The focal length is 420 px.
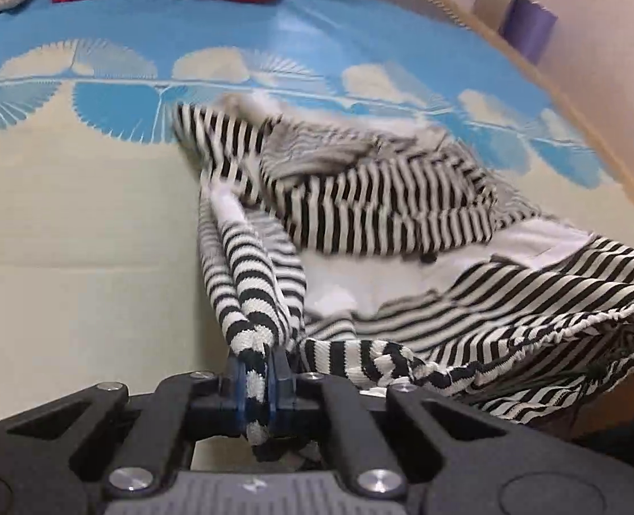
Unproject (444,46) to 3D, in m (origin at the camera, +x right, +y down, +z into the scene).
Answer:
(0.392, -0.615, 1.114)

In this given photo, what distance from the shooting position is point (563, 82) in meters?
1.452

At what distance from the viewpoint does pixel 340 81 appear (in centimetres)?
76.2

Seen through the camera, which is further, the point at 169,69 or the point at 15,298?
the point at 169,69

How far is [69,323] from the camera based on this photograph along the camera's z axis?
332 mm

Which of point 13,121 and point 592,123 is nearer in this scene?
point 13,121

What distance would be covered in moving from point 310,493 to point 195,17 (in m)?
0.943

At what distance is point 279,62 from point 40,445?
79.1cm

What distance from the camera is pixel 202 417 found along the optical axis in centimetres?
9.6

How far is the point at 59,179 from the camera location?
42.5 cm

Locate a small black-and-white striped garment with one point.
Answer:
(384, 211)

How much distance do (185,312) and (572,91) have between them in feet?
5.679

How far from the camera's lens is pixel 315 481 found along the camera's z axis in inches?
2.45

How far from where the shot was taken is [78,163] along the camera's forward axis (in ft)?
1.471

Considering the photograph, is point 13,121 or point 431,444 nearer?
point 431,444

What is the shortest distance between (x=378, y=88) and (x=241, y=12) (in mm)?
381

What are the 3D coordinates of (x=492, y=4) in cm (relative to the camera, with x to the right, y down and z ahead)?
(80.7, -110.4, 153.1)

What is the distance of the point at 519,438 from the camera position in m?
0.071
